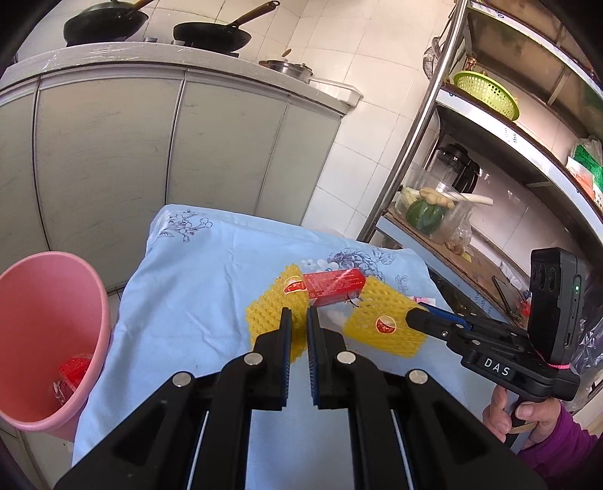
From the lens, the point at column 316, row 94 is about 73.1 centimeters away.
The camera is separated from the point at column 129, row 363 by 14.2 centimeters.
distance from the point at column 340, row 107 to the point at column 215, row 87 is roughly 60.5 centimeters
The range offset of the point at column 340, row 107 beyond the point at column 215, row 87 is 39.8 centimeters.
